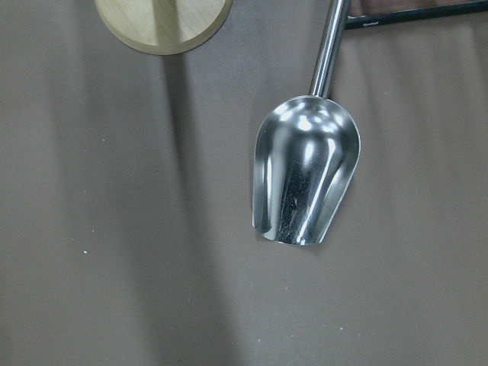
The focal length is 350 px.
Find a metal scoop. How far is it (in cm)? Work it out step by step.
Pixel: (305, 179)
Edge pixels: (269, 114), (357, 128)
Span in pixels = √((357 − 269)² + (128 − 114)²) = 89 px
True span ≈ 8.2 cm
Distance from the camera = focal length × true span ÷ span in pixels = 350 × 8.2 ÷ 89 = 32.2 cm
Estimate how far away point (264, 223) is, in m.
0.350
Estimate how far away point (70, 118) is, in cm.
37.4
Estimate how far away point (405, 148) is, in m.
0.363
